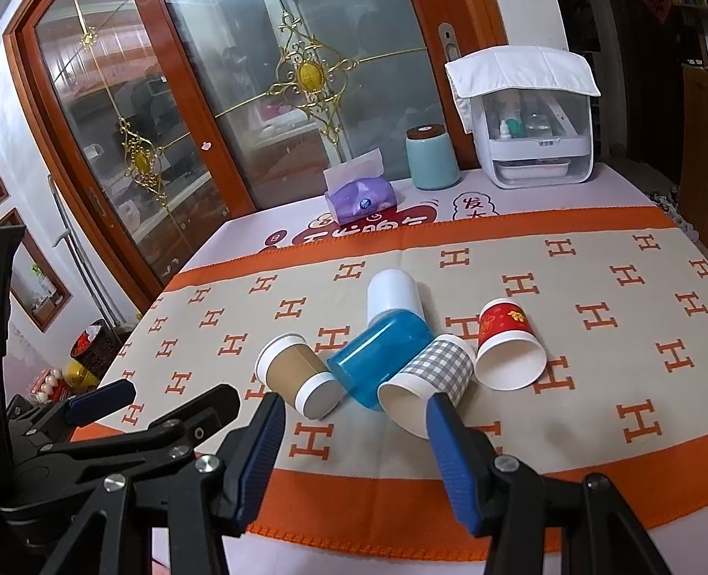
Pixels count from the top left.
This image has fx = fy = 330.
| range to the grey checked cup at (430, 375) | 27.2 centimetres |
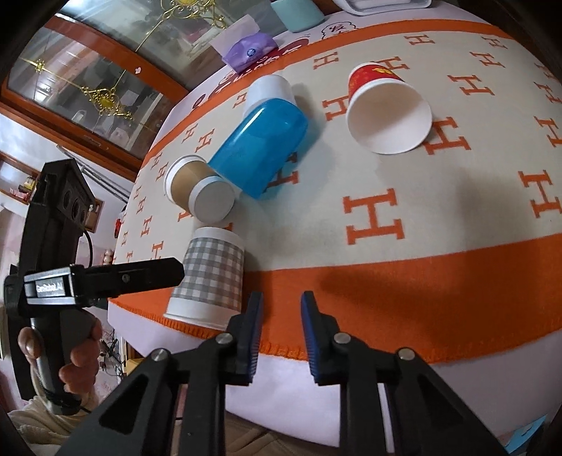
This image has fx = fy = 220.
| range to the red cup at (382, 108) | 14.5 centimetres |
